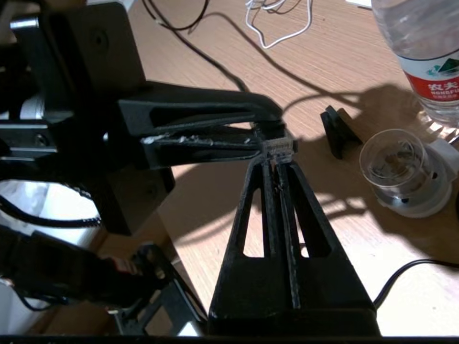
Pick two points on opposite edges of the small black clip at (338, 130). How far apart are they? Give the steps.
Physical span ≈ 2.6 cm
Edge pixels: (327, 139), (346, 124)
Span in pixels = √((346 - 327)² + (139 - 124)²) = 24 px
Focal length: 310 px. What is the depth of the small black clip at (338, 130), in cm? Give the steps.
Depth = focal length × physical span / span in pixels = 310 × 2.6 / 24 = 33.6 cm
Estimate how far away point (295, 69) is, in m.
0.437
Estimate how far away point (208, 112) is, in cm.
13.9
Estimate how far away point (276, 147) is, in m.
0.136
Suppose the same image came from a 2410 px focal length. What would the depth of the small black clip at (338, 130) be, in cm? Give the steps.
Depth = focal length × physical span / span in pixels = 2410 × 2.6 / 24 = 261.1 cm
